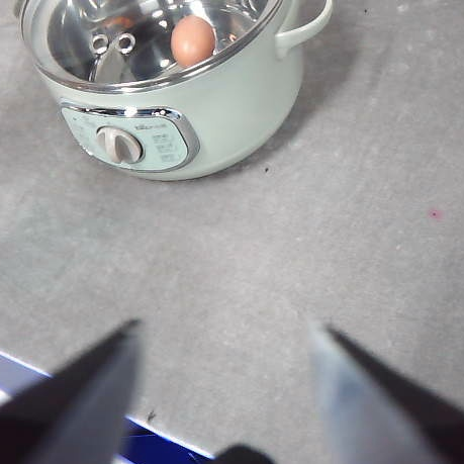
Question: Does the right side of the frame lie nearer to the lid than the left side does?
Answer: no

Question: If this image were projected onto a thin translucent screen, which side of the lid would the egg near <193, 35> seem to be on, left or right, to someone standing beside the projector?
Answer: right

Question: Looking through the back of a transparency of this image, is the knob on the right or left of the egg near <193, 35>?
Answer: right

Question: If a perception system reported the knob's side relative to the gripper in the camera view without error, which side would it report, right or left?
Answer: left

